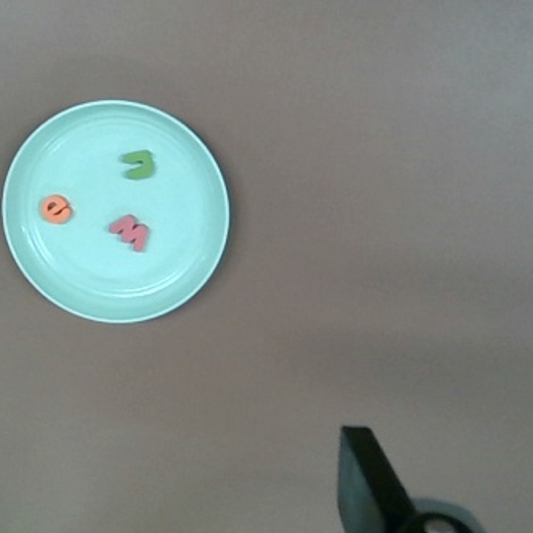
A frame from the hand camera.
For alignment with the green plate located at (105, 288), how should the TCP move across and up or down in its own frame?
Left 7.7 centimeters; down 5.5 centimeters.
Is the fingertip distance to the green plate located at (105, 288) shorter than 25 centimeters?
Nope.
